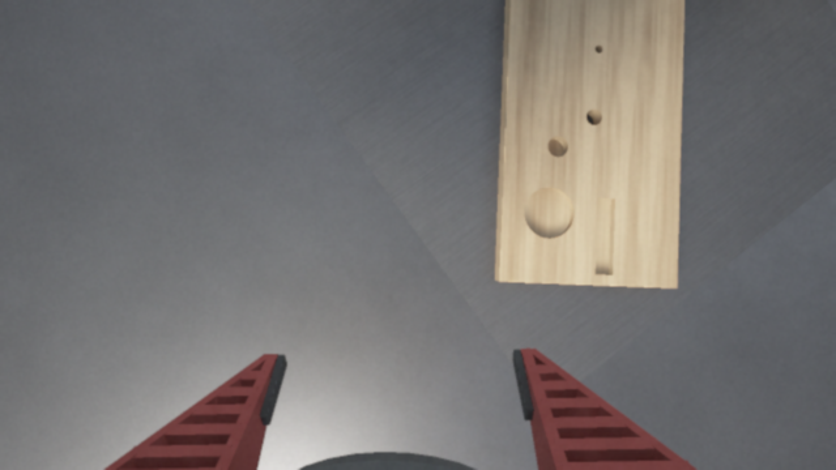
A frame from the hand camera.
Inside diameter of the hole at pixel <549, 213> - 2.5 cm
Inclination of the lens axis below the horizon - 84°
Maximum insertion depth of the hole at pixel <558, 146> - 0.7 cm
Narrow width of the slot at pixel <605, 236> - 0.9 cm
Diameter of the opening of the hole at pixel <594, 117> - 0.8 cm
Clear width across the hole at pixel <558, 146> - 1.0 cm
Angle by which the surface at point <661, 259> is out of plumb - 90°
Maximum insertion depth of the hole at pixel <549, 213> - 0.4 cm
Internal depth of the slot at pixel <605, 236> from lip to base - 0.4 cm
